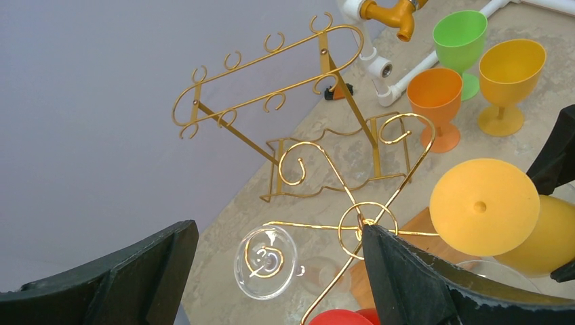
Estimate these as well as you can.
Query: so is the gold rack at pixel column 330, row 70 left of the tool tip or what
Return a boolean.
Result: False
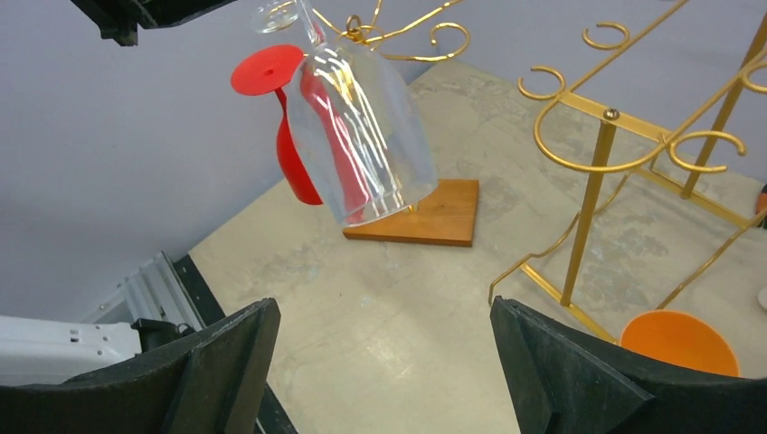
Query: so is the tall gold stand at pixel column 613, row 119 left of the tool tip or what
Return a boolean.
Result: False
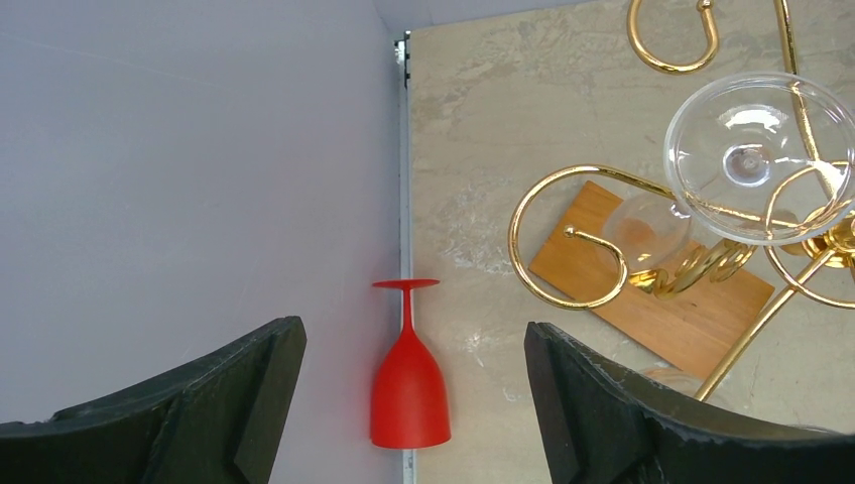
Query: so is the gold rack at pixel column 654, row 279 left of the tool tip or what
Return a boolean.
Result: False
